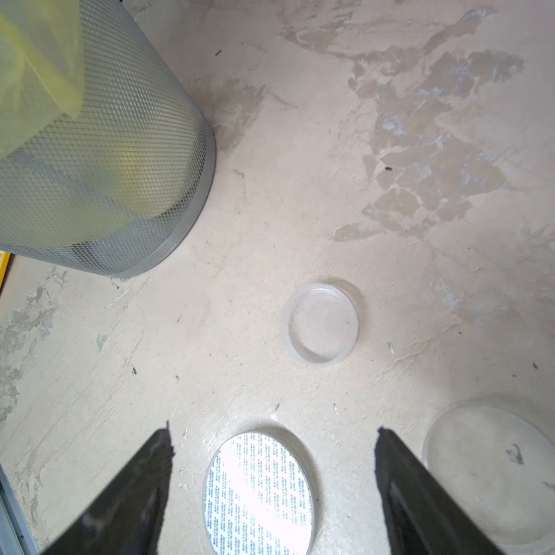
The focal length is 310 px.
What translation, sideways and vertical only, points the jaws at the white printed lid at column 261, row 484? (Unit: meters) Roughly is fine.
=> left 0.01, down 0.13
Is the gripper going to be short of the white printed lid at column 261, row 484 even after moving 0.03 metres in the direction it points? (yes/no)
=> Yes.
